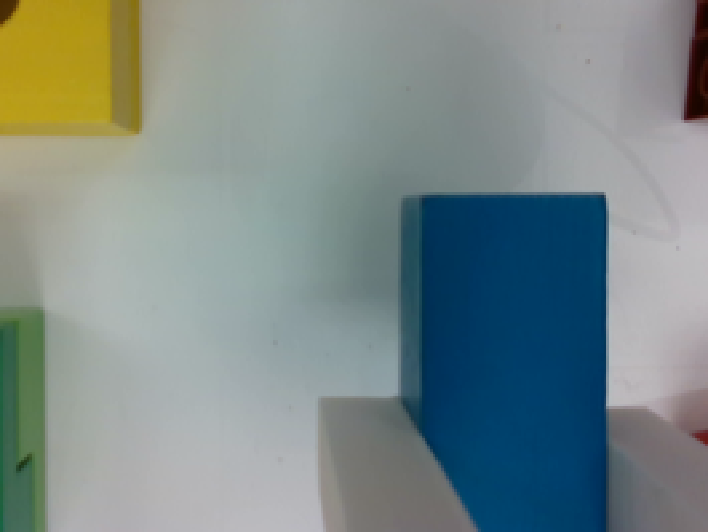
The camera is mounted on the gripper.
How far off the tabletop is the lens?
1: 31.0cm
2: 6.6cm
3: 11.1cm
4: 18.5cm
4
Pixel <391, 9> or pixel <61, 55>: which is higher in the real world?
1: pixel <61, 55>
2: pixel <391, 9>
1
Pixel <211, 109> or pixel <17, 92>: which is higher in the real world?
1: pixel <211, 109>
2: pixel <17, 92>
2
